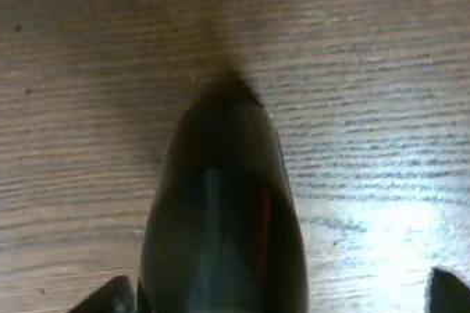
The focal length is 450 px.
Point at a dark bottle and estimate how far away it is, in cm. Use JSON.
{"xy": [221, 285], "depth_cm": 7.3}
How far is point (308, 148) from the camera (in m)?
0.151
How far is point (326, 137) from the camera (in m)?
0.150
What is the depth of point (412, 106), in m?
0.148
